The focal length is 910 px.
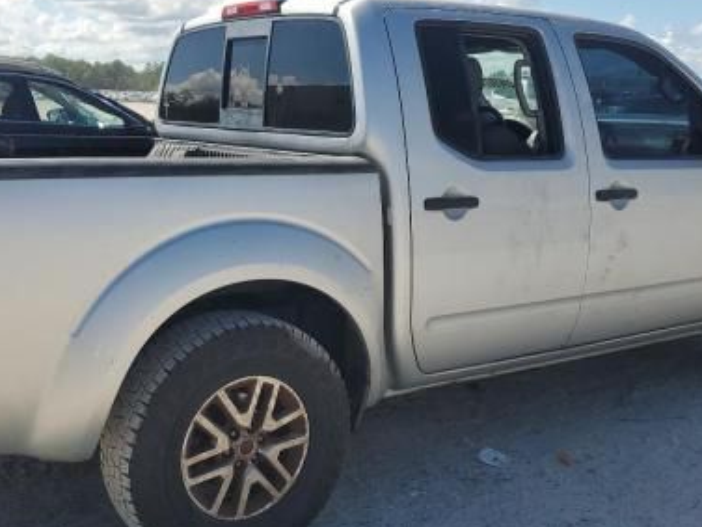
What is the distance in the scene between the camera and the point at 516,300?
3.72 meters

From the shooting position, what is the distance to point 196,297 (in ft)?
9.35

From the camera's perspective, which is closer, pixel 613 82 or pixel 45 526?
pixel 45 526

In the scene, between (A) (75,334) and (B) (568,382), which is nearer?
(A) (75,334)

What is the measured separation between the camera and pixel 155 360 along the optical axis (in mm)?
2813

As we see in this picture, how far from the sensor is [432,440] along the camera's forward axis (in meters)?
4.23

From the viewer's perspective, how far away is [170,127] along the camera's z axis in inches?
186

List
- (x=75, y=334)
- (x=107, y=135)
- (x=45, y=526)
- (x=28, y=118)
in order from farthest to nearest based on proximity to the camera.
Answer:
(x=28, y=118) > (x=107, y=135) > (x=45, y=526) > (x=75, y=334)

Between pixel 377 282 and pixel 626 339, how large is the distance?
1588 millimetres

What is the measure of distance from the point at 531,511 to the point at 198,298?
1580 mm

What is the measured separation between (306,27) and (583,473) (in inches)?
86.7

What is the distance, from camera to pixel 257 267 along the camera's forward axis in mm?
2952

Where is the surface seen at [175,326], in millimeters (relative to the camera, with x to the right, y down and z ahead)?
(-567, 205, 2910)

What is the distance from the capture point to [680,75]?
442cm

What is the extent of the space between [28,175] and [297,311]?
1.23 meters

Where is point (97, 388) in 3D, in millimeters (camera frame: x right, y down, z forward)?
(-767, 378, 2705)

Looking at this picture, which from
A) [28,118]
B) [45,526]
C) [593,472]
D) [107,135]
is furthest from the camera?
[28,118]

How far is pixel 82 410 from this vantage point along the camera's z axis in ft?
8.87

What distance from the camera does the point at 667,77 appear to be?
173 inches

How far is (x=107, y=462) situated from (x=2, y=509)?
2.77 ft

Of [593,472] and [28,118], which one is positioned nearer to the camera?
[593,472]

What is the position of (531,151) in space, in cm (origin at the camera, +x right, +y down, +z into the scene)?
(74, -46, 382)

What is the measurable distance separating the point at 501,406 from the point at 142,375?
2.37 metres
